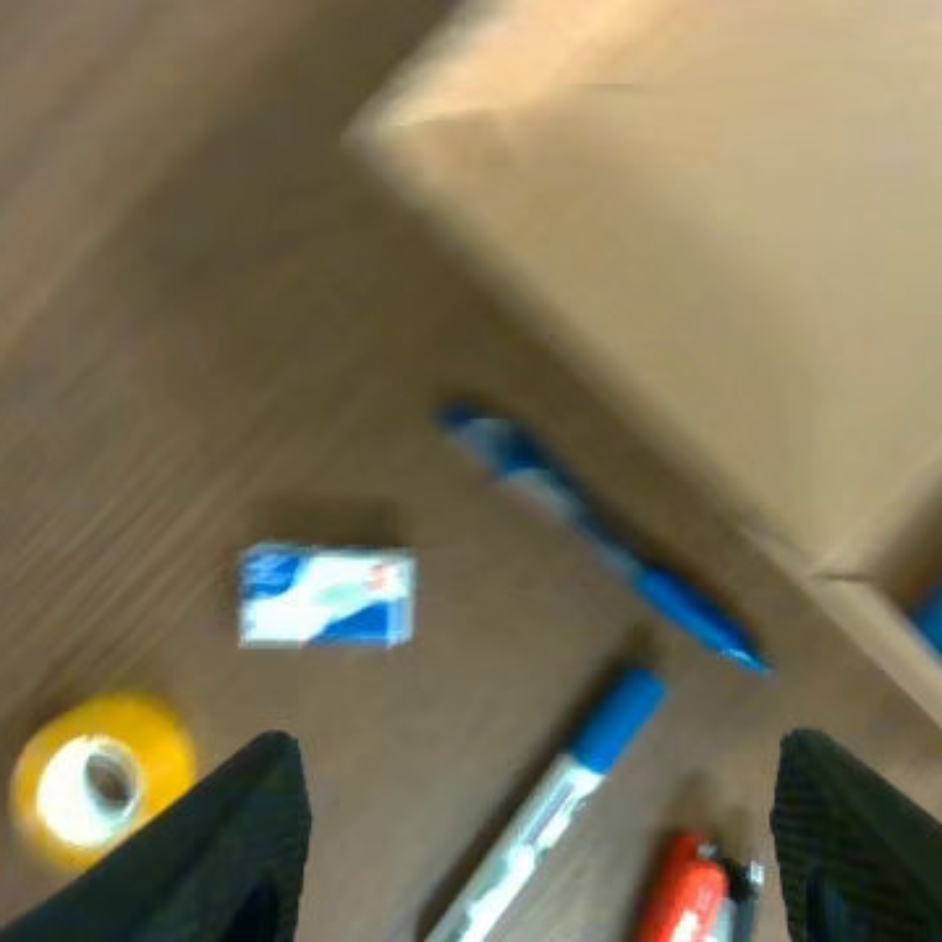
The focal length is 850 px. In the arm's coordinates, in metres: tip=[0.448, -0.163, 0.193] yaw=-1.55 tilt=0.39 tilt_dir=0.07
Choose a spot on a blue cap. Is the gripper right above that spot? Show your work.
Blue cap: pixel (621, 715)
Spot straight below the gripper: (558, 530)
Offset right in the picture ≈ 0.023 m
Offset up in the picture ≈ -0.061 m
Picture right, in the arm's axes = (cos(yaw), sin(yaw)) = (cos(-1.55), sin(-1.55)) = (0.021, -1.000)
Picture up, in the arm's axes = (-sin(yaw), cos(yaw)) = (1.000, 0.021)
Move = offset right × picture right + offset up × picture up = 0.023 × (0.021, -1.000) + (-0.061) × (1.000, 0.021) = (-0.061, -0.024) m
Goal = tip + move = (0.448, -0.163) + (-0.061, -0.024) = (0.387, -0.187) m
Distance to move = √((-0.061)² + (-0.024)²) = 0.066 m
Lined up (within 0.02 m)? 0.066 ≥ 0.02, so no
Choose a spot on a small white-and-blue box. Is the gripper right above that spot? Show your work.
Small white-and-blue box: pixel (325, 597)
Spot straight below the gripper: (558, 530)
Offset right in the picture ≈ -0.076 m
Offset up in the picture ≈ -0.020 m
Picture right, in the arm's axes = (cos(yaw), sin(yaw)) = (cos(-1.55), sin(-1.55)) = (0.021, -1.000)
Picture up, in the arm's axes = (-sin(yaw), cos(yaw)) = (1.000, 0.021)
Move = offset right × picture right + offset up × picture up = -0.076 × (0.021, -1.000) + (-0.020) × (1.000, 0.021) = (-0.022, 0.076) m
Goal = tip + move = (0.448, -0.163) + (-0.022, 0.076) = (0.426, -0.087) m
Distance to move = √((-0.022)² + 0.076²) = 0.079 m
Lined up (within 0.02 m)? 0.079 ≥ 0.02, so no
